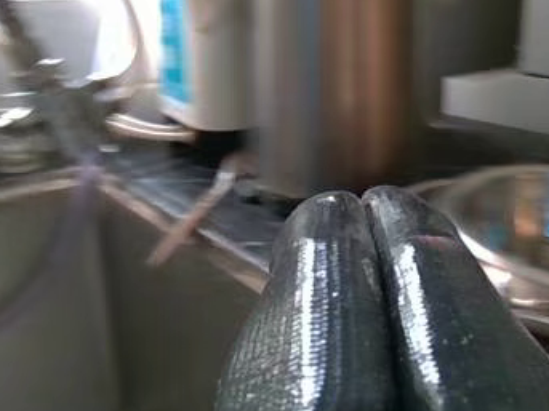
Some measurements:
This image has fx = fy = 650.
<question>Say whether pixel x=39, y=192 sits closer to the lens than pixel x=56, y=80 does.</question>
<answer>No.</answer>
<question>Say whether pixel x=191, y=227 sits closer to the lens than pixel x=301, y=306 does.</question>
<answer>No.</answer>
<question>Say whether pixel x=314, y=263 sits closer to the lens than pixel x=258, y=264 does.</question>
<answer>Yes.</answer>
<question>Range to pixel x=42, y=178?</question>
<answer>Around 0.489 meters.</answer>
<question>How much is the distance from pixel x=301, y=306 to pixel x=56, y=80?</question>
<answer>The distance is about 0.321 meters.</answer>
<question>Pixel x=191, y=227 to pixel x=39, y=192, how far?</question>
<answer>Straight line: 0.154 meters.</answer>
